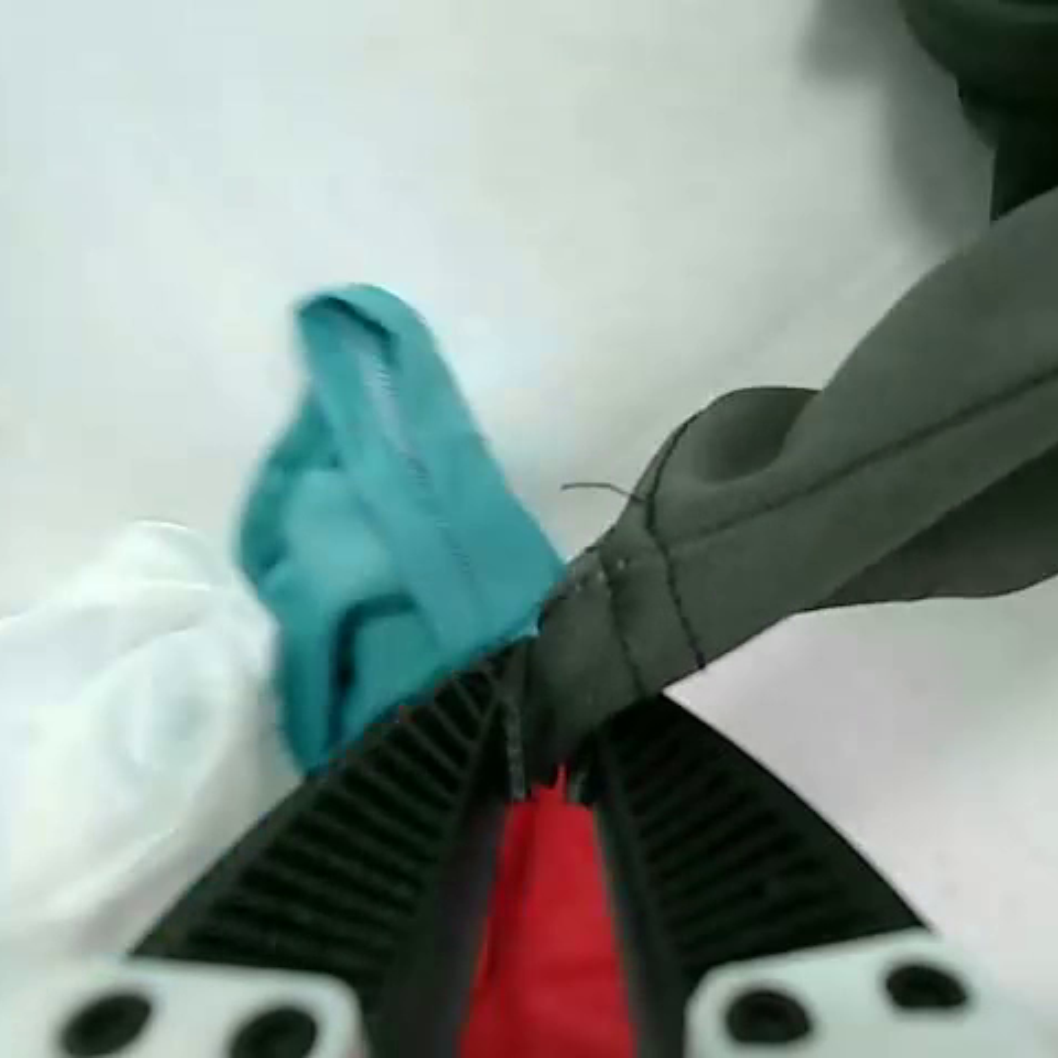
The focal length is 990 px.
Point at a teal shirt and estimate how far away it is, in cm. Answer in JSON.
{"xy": [380, 505], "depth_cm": 24.4}
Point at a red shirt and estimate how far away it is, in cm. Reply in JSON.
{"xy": [532, 926], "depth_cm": 23.7}
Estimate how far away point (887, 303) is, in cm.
23.9
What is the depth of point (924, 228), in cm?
23.5
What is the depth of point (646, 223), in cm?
25.1
